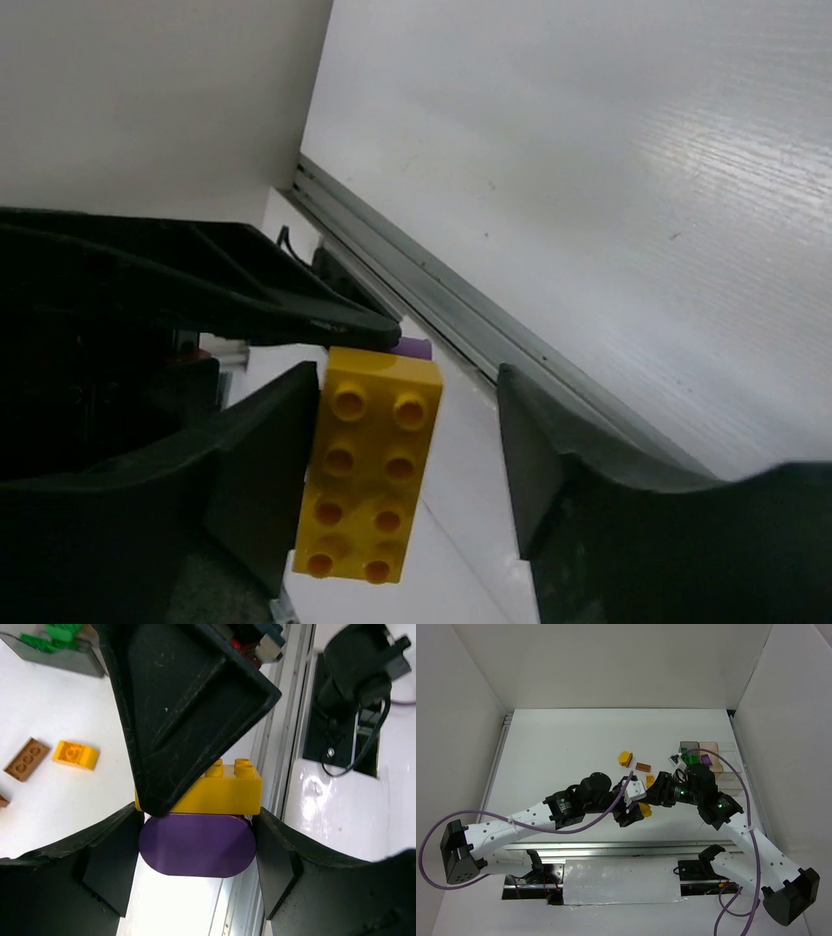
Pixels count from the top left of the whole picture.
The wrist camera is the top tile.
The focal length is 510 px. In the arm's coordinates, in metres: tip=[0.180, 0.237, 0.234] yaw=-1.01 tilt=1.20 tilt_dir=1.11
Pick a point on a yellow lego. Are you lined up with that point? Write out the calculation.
Yellow lego: at (372, 480)
Going straight down, the gripper lands at: (414, 373)
Error right in the image: about 0.004 m
Error up in the image: about -0.028 m
Image right, in the arm's axes = (cos(yaw), sin(yaw)) = (cos(-1.01), sin(-1.01)) = (0.532, -0.847)
Image up, in the arm's axes = (-sin(yaw), cos(yaw)) = (0.847, 0.532)
Move = error right * image right + error up * image up = 0.004 * (0.532, -0.847) + (-0.028) * (0.847, 0.532) = (-0.022, -0.018) m
New position = tip + move = (0.180, 0.237) + (-0.022, -0.018) = (0.158, 0.219) m
Length of the move = sqrt((-0.022)^2 + (-0.018)^2) = 0.028 m
Lined up (within 0.02 m)? 0.028 >= 0.02, so no
